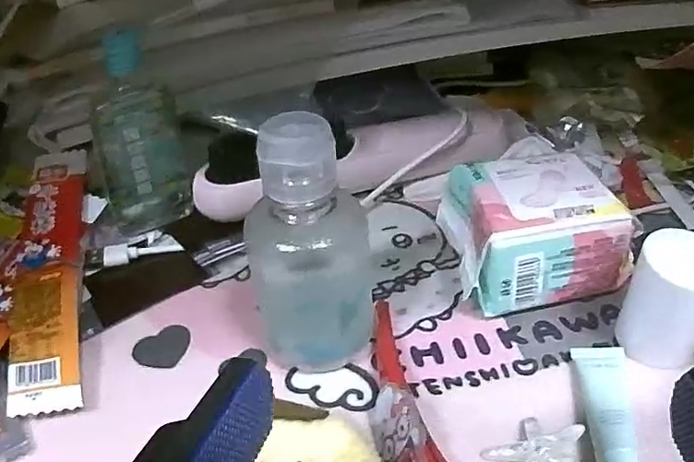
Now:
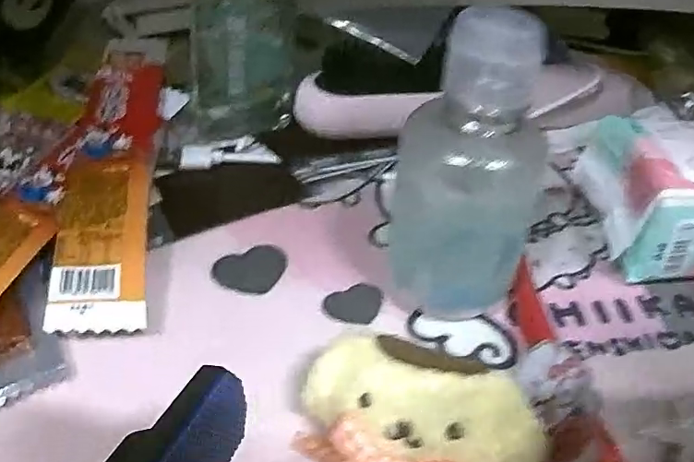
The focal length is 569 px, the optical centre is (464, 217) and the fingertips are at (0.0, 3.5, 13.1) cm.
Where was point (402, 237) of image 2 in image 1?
[268, 309]
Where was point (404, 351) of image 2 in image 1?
[270, 406]
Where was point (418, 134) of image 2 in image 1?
[257, 227]
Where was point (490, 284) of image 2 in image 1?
[342, 340]
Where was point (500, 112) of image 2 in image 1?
[314, 201]
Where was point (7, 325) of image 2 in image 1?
out of view
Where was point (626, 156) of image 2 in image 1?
[470, 203]
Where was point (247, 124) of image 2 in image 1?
[159, 217]
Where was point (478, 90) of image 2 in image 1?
[288, 189]
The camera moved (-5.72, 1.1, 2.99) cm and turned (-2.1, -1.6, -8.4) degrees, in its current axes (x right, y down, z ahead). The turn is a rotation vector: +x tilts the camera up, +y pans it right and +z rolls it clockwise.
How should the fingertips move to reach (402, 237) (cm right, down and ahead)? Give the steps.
Match in image 1: (268, 309)
Lens distortion: too large to triangulate
Estimated depth ≈ 18.7 cm
Right of the camera = (x − centre x) × depth / focal length = (402 − 464) × 18.7 / 569 = -2.0 cm
Down from the camera = (y − centre y) × depth / focal length = (237 − 217) × 18.7 / 569 = 0.7 cm
Offset = (right, down, depth) − fingertips = (-2.0, 0.7, 18.7) − (0.0, 3.5, 13.1) = (-2.0, -2.8, 5.6) cm
If I closed now, would that point be between the fingertips? no
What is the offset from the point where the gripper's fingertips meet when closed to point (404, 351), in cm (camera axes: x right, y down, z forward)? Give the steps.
Match in image 1: (270, 406)
Lens distortion: too large to triangulate
Estimated depth ≈ 15.8 cm
Right of the camera = (x − centre x) × depth / focal length = (404 − 464) × 15.8 / 569 = -1.7 cm
Down from the camera = (y − centre y) × depth / focal length = (351 − 217) × 15.8 / 569 = 3.7 cm
Offset = (right, down, depth) − fingertips = (-1.7, 3.7, 15.8) − (0.0, 3.5, 13.1) = (-1.7, 0.2, 2.7) cm
If I closed now, would that point be between the fingertips? no
